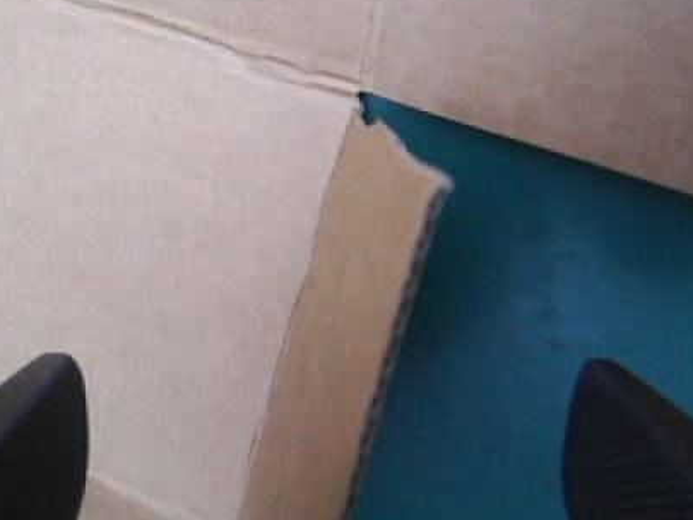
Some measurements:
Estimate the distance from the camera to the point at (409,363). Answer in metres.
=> About 0.184 meters.
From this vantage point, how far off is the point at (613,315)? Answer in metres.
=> About 0.167 meters.
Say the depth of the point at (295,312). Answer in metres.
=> About 0.181 meters.
